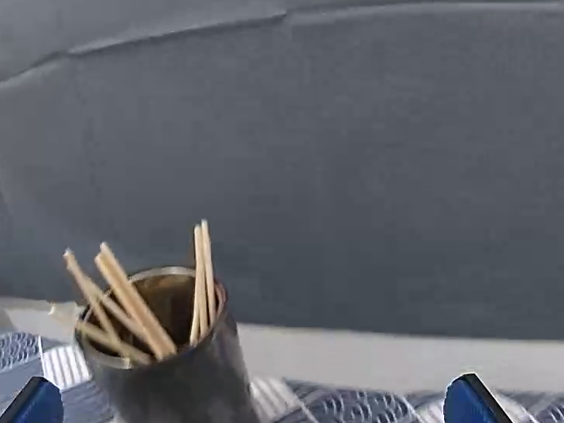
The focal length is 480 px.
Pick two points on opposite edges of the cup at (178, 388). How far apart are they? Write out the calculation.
True size ≈ 9.2 cm
Endpoints: (117, 414), (243, 362)
Size in pixels = √((243 - 117)² + (414 - 362)²) = 136 px
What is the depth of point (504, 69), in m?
0.284
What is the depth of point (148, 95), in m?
0.396
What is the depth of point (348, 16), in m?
0.305
